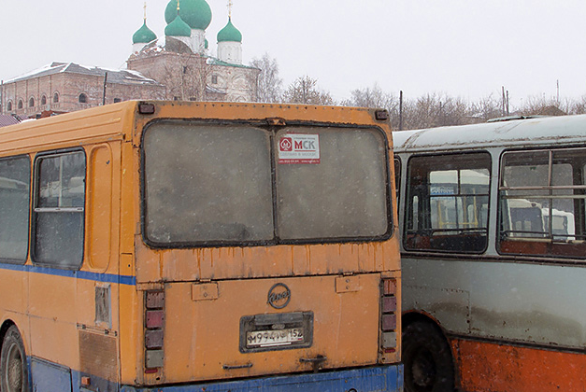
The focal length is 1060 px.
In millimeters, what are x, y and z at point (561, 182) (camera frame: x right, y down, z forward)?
(2188, -110, 8570)

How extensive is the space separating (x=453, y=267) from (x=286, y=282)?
2212 mm

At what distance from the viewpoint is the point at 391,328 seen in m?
8.48

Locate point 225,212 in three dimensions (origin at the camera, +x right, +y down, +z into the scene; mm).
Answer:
(-495, 120, 7841)

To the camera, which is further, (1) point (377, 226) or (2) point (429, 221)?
(2) point (429, 221)

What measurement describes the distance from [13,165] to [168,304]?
9.67ft

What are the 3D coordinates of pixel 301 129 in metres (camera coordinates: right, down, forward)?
(0.07, -0.52, 8.23)

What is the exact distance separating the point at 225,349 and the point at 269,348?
367mm

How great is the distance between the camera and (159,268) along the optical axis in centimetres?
748

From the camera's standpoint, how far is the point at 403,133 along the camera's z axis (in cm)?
1084

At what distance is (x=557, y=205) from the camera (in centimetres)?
863

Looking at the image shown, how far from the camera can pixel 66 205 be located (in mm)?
8503

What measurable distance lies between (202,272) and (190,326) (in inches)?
15.5

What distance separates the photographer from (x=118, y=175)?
7.62 meters

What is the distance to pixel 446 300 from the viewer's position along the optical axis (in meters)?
9.69

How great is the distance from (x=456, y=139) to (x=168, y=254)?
349cm

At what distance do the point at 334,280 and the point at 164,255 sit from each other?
1440 mm

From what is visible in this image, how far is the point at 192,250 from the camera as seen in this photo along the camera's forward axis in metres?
7.64

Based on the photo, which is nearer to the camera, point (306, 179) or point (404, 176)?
point (306, 179)

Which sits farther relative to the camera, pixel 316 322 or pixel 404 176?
pixel 404 176

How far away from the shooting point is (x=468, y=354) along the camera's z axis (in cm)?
944
